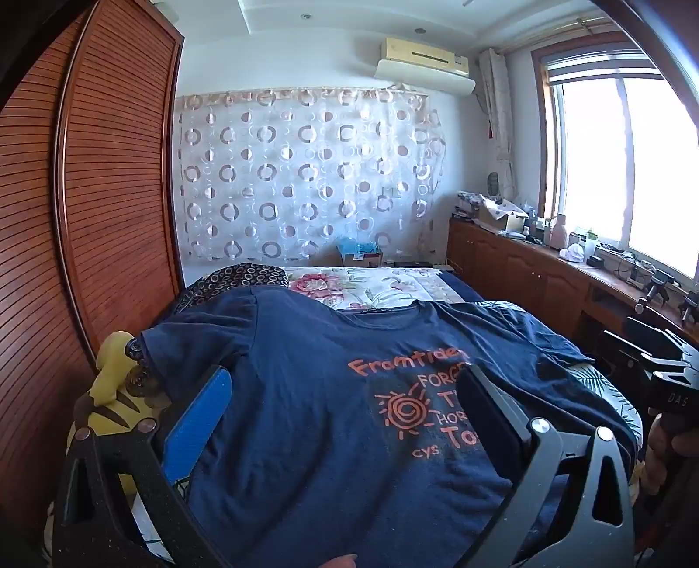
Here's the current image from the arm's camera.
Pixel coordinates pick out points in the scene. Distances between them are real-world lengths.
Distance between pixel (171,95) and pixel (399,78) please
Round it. 1.8 m.
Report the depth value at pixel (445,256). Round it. 2.4 m.
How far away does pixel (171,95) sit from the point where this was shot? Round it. 0.8 m.
